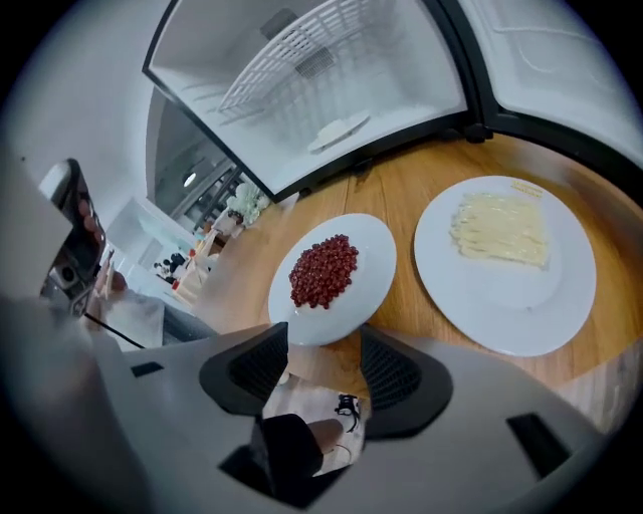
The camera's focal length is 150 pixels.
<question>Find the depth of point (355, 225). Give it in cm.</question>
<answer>17.1 centimeters.</answer>
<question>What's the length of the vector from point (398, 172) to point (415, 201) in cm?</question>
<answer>Somewhere around 7.7 centimeters.</answer>
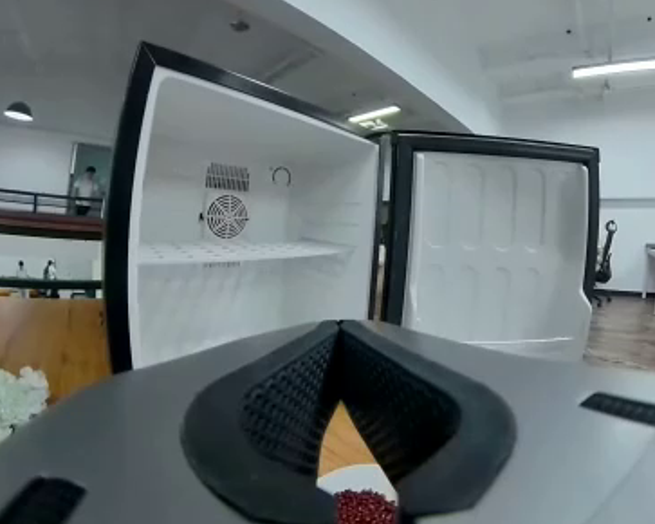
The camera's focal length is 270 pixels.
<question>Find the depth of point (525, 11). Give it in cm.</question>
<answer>177.6 centimeters.</answer>
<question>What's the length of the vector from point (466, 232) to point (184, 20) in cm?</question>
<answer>Somewhere around 334.0 centimeters.</answer>
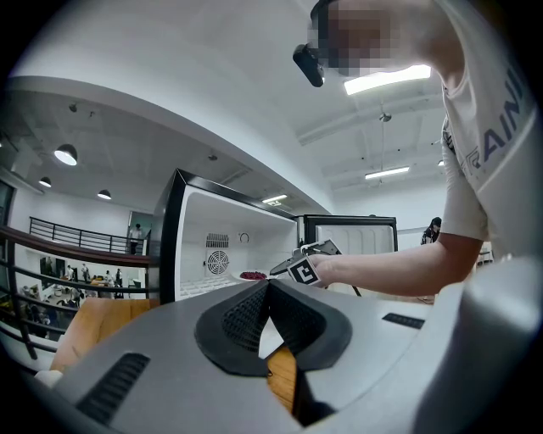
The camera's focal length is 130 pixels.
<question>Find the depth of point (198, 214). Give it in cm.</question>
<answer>30.2 centimeters.</answer>
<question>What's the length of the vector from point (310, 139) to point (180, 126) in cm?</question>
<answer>Somewhere around 262.6 centimeters.</answer>
